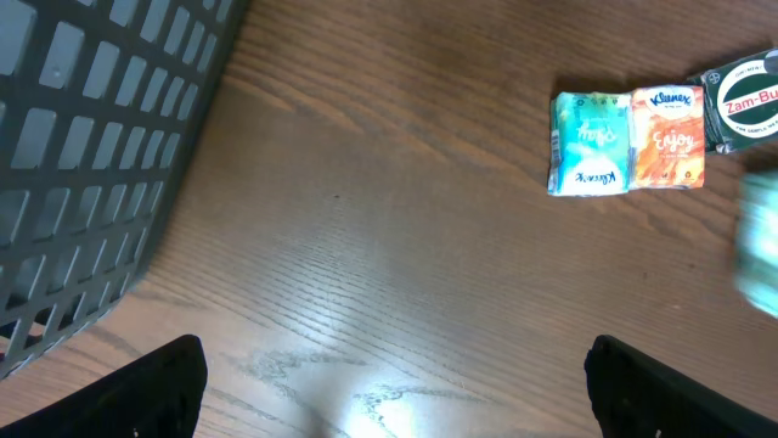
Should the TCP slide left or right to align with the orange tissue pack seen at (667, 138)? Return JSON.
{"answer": "right"}
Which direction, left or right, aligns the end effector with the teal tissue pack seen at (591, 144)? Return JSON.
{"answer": "right"}
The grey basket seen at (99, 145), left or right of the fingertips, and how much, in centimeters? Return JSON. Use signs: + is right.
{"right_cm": -14.8}
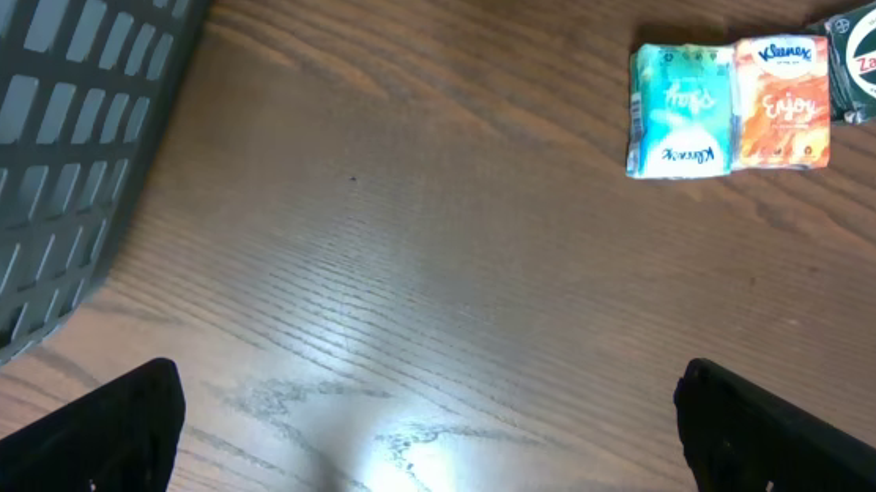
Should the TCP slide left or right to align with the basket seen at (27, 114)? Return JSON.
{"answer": "left"}
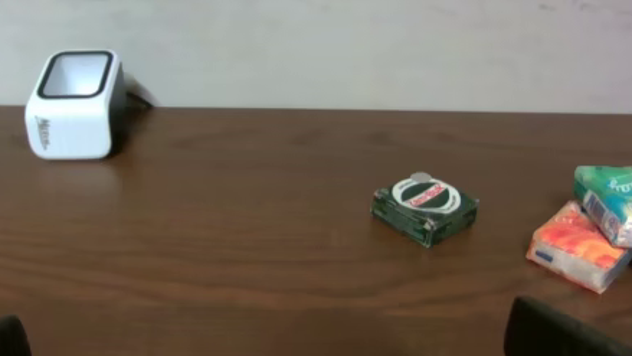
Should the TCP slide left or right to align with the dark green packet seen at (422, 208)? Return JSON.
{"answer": "right"}
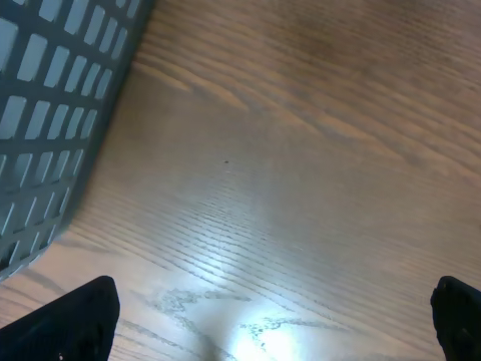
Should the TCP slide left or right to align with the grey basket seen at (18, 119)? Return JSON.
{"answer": "left"}
